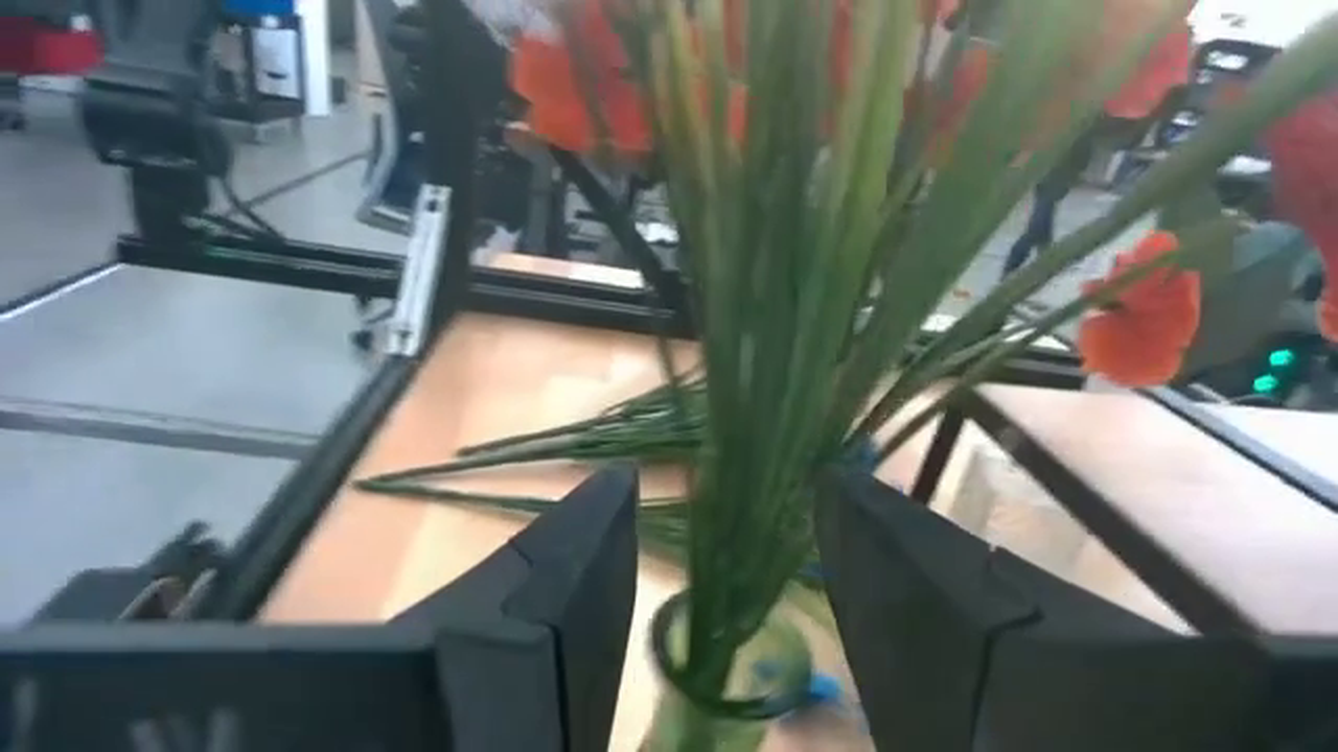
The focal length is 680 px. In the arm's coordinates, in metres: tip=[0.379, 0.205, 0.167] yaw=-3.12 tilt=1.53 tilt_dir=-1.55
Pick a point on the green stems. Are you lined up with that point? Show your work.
Green stems: at (764, 314)
Where the gripper would land if it went straight down: (732, 487)
Error right in the image ≈ 0.000 m
Error up in the image ≈ 0.001 m
Image right, in the arm's axes = (cos(yaw), sin(yaw)) = (cos(-3.12), sin(-3.12)) = (-1.000, -0.022)
Image up, in the arm's axes = (-sin(yaw), cos(yaw)) = (0.022, -1.000)
Move = error right × image right + error up × image up = 0.000 × (-1.000, -0.022) + 0.001 × (0.022, -1.000) = (0.000, -0.001) m
Target = tip + move = (0.379, 0.205) + (0.000, -0.001) = (0.379, 0.204) m
Distance to move = √(0.000² + (-0.001)²) = 0.001 m
Lined up (within 0.02 m)? 0.001 < 0.02, so yes
